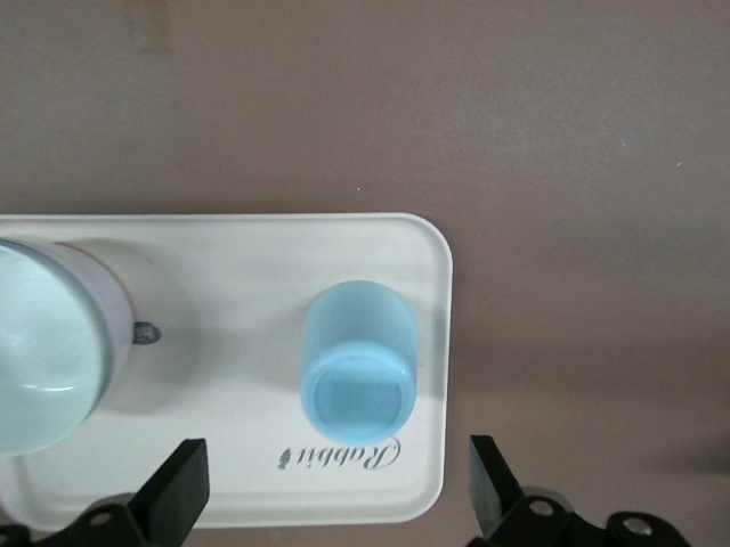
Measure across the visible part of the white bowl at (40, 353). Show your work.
Actual span ≈ 10.3 cm
Edge pixels: (67, 247), (67, 434)
Span in the image = 434 − 247 = 187 px
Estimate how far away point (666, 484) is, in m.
0.330
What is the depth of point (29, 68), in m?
0.249
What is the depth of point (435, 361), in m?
0.297
